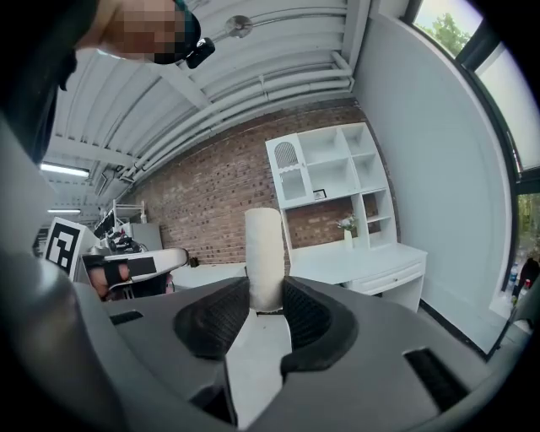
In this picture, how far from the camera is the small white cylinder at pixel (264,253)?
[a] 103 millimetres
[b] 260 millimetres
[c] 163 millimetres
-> a
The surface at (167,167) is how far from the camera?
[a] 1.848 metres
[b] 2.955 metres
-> a
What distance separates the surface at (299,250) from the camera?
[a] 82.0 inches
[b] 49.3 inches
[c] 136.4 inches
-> b
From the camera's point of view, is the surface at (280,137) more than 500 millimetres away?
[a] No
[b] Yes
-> b
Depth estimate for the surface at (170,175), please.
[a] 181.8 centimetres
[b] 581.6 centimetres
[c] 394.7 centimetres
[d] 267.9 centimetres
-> a
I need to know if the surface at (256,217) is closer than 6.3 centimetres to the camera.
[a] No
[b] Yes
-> a
